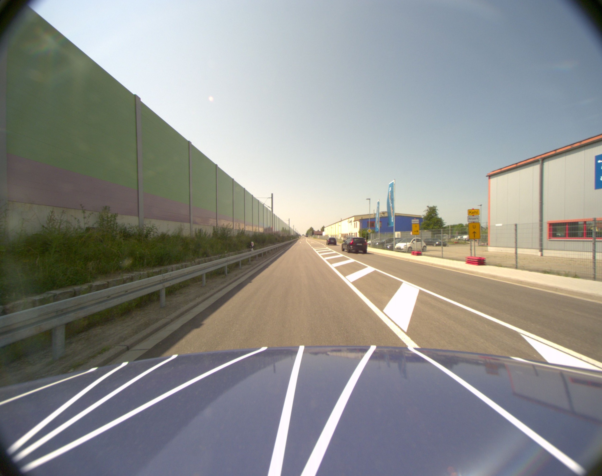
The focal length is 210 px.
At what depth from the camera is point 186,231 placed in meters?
11.4

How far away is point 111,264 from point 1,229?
1956mm

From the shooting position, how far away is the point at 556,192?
49.0 ft

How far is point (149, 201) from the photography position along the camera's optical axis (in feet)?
28.5

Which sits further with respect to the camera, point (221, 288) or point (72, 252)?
point (221, 288)

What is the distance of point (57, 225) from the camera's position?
5.36m

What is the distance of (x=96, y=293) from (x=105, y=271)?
114 cm

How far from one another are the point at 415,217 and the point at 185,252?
6307 cm

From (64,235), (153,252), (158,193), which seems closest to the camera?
(64,235)

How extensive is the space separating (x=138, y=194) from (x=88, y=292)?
475 cm

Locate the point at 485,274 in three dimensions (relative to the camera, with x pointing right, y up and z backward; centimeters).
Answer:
(793, -148, -917)

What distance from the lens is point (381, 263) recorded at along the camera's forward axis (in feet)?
44.7

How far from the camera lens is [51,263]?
14.3 ft

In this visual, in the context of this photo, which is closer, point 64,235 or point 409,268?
point 64,235

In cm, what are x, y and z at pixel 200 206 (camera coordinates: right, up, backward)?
(-626, 208, -1304)

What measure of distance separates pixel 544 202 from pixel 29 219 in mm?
26708

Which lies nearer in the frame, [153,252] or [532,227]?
[153,252]

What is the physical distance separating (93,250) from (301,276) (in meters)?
6.65

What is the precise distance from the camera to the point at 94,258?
211 inches

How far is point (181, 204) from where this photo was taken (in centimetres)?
1095

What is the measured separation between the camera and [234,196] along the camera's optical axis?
1956cm

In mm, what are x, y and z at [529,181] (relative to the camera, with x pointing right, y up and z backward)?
(17972, 4648, -16694)

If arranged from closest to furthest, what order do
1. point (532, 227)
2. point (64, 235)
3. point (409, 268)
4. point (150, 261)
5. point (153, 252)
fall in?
point (64, 235) → point (150, 261) → point (153, 252) → point (409, 268) → point (532, 227)
